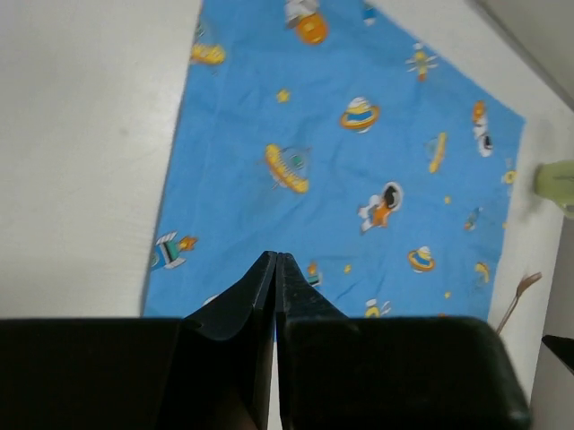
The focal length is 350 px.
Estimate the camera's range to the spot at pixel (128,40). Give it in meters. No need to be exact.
0.24
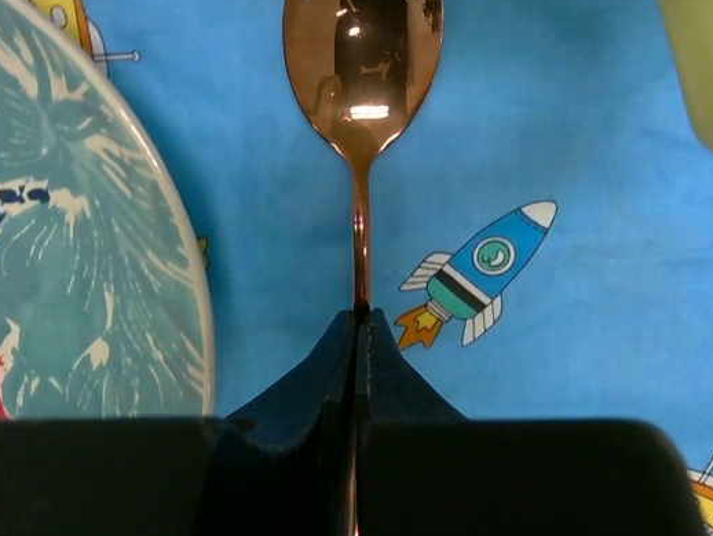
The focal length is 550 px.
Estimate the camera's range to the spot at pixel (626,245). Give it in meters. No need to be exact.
0.14
